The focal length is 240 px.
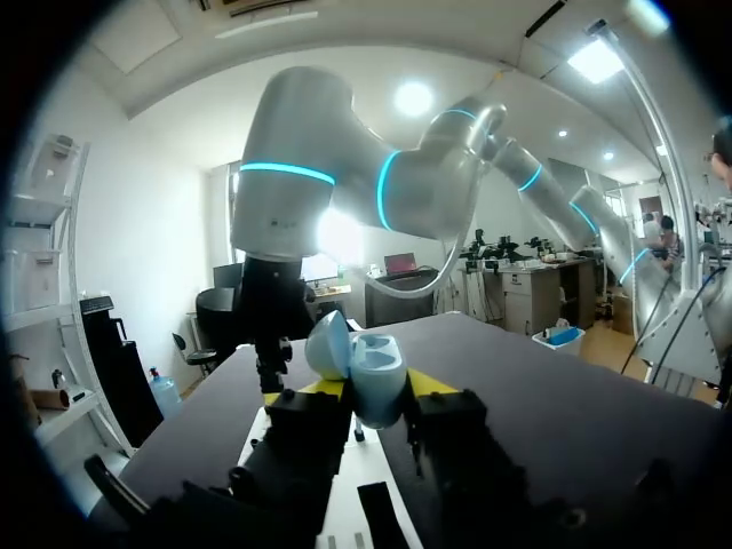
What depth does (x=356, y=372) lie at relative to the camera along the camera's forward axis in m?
0.10

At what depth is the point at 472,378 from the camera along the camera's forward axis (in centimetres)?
32.3

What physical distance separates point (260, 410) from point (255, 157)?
1.059 ft

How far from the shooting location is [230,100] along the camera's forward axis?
1.33 metres

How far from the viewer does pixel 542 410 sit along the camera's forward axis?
20.0 cm

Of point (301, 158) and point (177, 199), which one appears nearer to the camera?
point (301, 158)

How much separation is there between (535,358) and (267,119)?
1.591ft

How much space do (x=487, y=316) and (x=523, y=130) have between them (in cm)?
264.8

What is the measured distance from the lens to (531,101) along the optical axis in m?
1.75

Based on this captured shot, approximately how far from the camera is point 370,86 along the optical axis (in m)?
1.66

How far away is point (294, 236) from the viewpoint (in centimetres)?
19.7

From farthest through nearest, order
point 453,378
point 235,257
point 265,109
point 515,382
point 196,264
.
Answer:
point 235,257 > point 196,264 > point 453,378 > point 515,382 > point 265,109

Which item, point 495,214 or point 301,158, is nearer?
point 301,158

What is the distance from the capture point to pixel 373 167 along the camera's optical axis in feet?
0.67

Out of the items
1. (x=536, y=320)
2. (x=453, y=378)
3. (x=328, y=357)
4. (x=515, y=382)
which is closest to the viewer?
(x=328, y=357)

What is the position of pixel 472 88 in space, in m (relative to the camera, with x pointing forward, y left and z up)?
(1.703, -0.966, 1.921)

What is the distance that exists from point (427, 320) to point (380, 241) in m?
2.26

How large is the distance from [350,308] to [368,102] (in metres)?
2.19

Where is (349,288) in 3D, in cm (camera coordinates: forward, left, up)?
(223.1, 25.4, -8.3)

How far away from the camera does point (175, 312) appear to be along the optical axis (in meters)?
1.64

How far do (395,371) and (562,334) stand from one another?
1.66 metres

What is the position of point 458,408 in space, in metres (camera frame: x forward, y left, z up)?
(0.074, -0.029, -0.046)

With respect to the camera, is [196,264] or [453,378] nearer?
[453,378]
